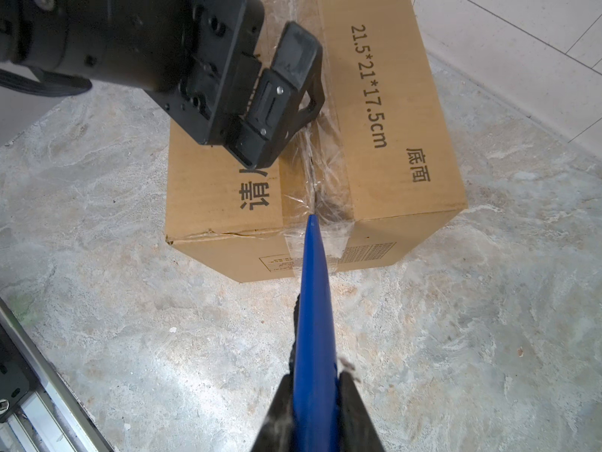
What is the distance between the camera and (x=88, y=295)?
0.351 m

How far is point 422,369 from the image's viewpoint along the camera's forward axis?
0.296 m

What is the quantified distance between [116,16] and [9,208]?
482 mm

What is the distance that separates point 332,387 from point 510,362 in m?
0.354

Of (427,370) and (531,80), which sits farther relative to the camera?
(531,80)

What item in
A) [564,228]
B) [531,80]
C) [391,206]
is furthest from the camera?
[531,80]

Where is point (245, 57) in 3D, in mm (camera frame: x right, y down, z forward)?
(-25, -72, 123)

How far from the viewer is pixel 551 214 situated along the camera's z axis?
0.352 m

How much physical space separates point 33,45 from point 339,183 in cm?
14.8

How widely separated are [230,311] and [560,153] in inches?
21.10

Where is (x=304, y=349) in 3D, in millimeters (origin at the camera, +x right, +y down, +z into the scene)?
(1, 36, 77)

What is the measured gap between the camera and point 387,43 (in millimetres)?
215

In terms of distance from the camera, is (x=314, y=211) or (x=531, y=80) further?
(x=531, y=80)

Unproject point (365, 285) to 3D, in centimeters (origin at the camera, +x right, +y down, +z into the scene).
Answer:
(8.7, 7.6, 33.4)

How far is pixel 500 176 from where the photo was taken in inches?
14.76

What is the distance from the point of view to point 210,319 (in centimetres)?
33.1

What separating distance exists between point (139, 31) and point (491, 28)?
19.80 inches

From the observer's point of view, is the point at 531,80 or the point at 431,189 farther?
the point at 531,80

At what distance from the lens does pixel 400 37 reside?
21.6 centimetres

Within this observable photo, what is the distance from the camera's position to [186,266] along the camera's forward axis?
0.357m

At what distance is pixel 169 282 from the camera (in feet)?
1.150

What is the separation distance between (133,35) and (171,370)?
330 mm

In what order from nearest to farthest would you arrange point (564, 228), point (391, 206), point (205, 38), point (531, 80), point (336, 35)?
point (205, 38) → point (391, 206) → point (336, 35) → point (564, 228) → point (531, 80)
